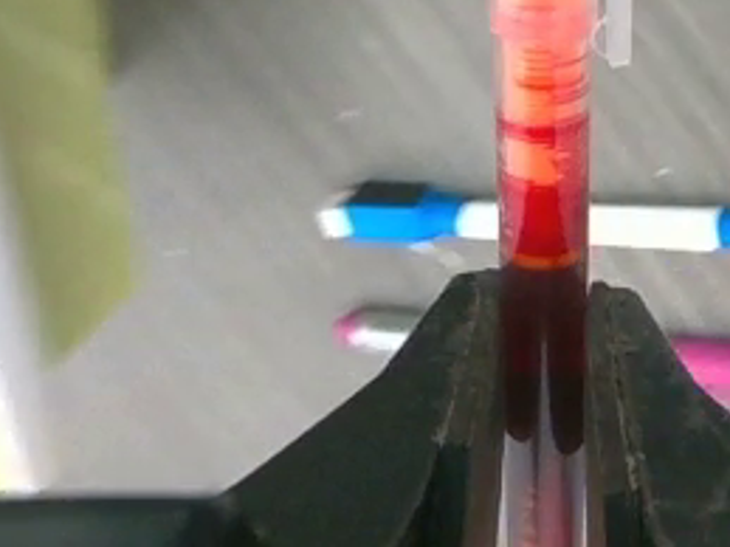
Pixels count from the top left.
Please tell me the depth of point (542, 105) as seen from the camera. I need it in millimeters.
121mm
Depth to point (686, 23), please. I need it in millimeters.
248mm
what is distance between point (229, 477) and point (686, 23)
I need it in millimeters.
274mm
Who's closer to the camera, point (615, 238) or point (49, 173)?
point (49, 173)
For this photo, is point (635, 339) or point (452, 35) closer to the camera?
point (635, 339)
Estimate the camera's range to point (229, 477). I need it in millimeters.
463mm
